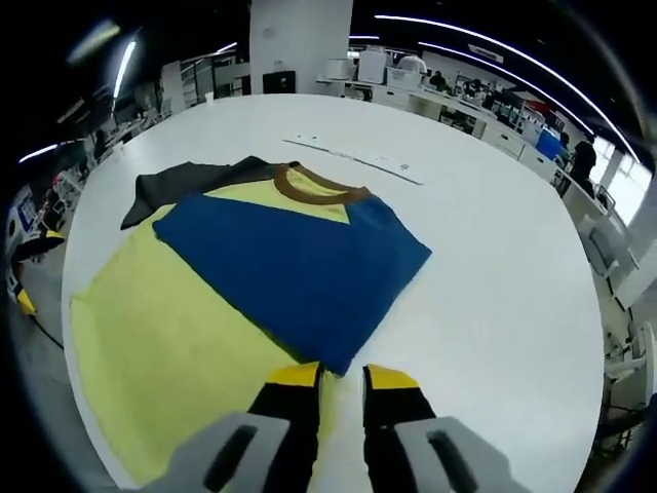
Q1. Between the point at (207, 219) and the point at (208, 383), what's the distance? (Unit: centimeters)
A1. Straight line: 18.5 centimeters.

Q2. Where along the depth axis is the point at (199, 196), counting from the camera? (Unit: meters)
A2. Somewhere near 0.251 meters.

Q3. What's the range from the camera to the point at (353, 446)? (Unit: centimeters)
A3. 10.8 centimeters from the camera.

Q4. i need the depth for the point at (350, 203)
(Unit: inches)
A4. Its depth is about 9.8 inches.

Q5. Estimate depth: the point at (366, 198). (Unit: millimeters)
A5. Around 257 millimeters.

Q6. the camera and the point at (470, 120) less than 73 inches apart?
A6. no

